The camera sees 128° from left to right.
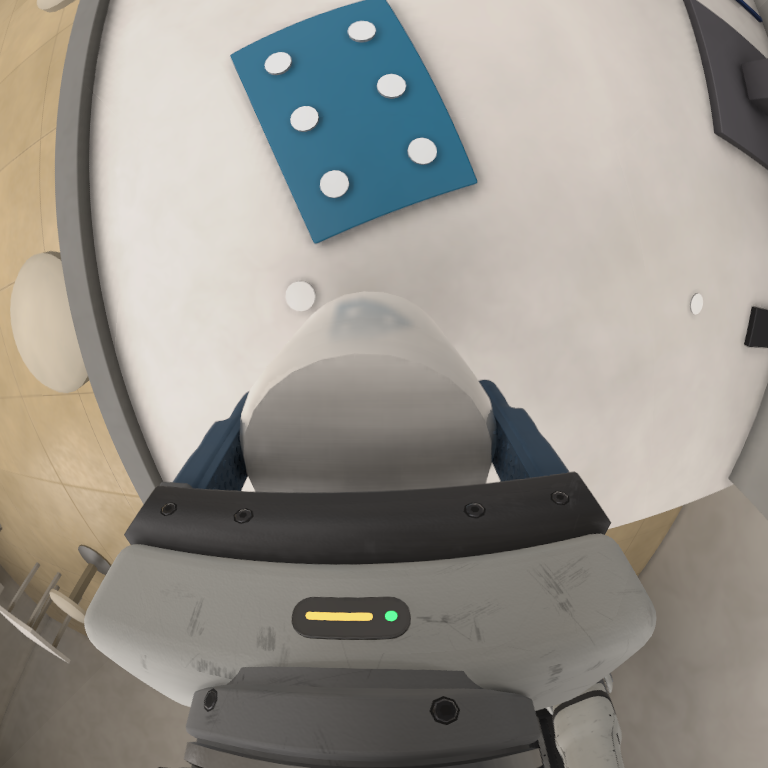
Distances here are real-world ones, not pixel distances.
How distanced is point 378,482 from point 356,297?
9.2 centimetres

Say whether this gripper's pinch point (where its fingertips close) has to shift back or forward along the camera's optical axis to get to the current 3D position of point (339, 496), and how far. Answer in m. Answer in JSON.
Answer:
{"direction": "back", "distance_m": 0.089}

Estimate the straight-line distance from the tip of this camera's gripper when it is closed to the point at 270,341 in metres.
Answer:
0.169

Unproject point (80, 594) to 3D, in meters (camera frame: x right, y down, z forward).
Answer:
(-2.164, 1.501, 1.427)

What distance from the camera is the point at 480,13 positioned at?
0.166 meters

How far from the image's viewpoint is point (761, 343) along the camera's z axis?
0.948 feet

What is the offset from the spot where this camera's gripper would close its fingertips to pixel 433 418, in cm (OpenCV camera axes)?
(2.3, 0.2, -5.4)

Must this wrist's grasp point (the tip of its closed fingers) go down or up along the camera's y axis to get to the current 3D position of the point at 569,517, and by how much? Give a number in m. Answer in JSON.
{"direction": "down", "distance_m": 0.019}

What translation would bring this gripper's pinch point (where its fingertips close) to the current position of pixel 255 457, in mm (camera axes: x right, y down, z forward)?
(-39, 17, -48)

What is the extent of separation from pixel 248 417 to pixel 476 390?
3.05 inches

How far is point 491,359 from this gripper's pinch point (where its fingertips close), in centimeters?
18.2

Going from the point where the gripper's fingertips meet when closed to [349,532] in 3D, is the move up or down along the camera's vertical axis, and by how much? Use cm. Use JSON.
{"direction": "down", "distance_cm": 2.0}

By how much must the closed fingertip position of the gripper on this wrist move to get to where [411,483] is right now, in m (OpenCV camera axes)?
(0.017, 0.027, -0.042)

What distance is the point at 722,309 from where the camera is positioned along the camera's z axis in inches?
11.12

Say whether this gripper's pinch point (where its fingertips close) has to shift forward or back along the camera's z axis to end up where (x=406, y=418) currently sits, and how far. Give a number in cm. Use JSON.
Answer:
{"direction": "back", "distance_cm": 5.4}

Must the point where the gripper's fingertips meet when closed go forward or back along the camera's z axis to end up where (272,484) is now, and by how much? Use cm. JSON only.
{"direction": "back", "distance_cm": 4.3}

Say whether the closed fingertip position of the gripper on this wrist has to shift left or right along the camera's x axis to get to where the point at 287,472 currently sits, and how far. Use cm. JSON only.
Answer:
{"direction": "left", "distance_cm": 2.8}

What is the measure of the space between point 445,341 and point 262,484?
0.089m

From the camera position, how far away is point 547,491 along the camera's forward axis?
0.071 m

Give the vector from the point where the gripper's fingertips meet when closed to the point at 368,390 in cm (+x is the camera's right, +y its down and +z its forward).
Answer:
(0.2, -0.7, -5.9)
